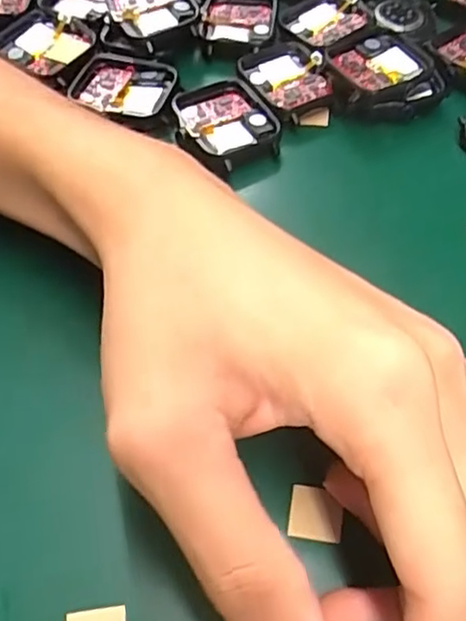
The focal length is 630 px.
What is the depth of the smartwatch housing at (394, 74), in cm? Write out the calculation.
Opposite edges: (329, 76), (443, 76)
Actual span ≈ 5.1 cm
Span in the image = 443 - 329 = 114 px
Depth = focal length × actual span / span in the image = 630 × 5.1 / 114 = 28.2 cm
